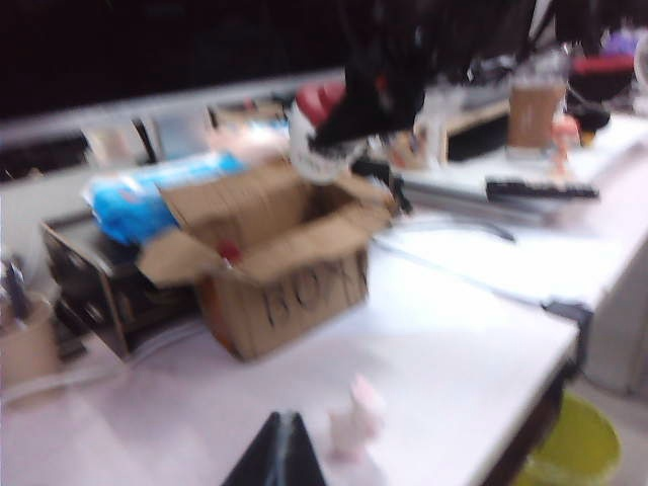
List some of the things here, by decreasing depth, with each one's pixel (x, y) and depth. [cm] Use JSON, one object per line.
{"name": "yellow-green bin", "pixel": [583, 448], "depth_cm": 104.9}
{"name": "orange toy figurine", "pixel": [565, 130], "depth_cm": 81.4}
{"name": "blue plastic wipes package", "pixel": [129, 207], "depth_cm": 50.5}
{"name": "beige pen holder", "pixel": [28, 350], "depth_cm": 43.6}
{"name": "cardboard box", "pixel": [270, 254], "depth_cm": 43.2}
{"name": "pink toy figurine", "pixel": [350, 429], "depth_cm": 36.9}

